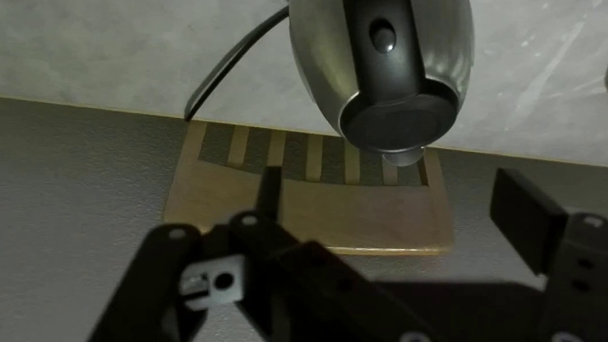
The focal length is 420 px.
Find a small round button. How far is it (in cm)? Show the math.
Position in the image: (382, 29)
Opposite edges: (377, 20), (388, 52)
Apparent size = √((388 - 377)² + (52 - 20)²) = 34 px
Actual size ≈ 1.9 cm
Depth = focal length × actual size / apparent size = 420 × 1.9 / 34 = 23.5 cm
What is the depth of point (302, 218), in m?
0.58
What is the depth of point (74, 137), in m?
0.65
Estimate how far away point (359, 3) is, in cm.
24.7
